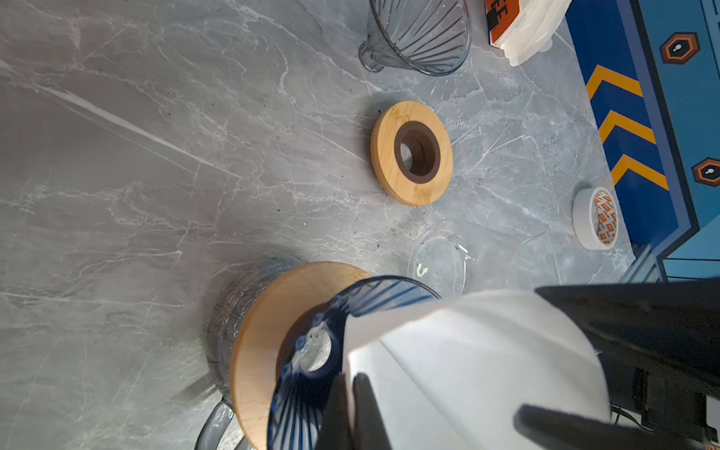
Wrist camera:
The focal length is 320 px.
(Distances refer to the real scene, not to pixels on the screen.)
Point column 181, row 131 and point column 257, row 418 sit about 19.4 centimetres from each other.
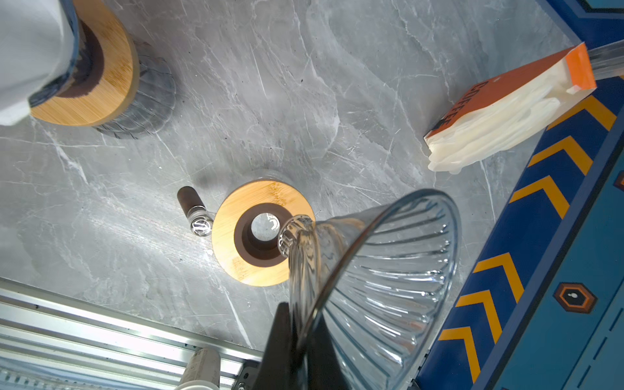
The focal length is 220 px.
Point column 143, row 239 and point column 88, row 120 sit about 17.7 centimetres from each other.
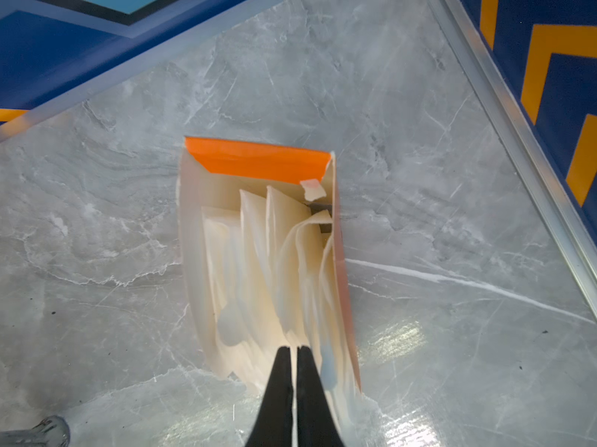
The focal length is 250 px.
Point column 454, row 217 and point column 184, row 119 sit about 24.5 centimetres from each other.
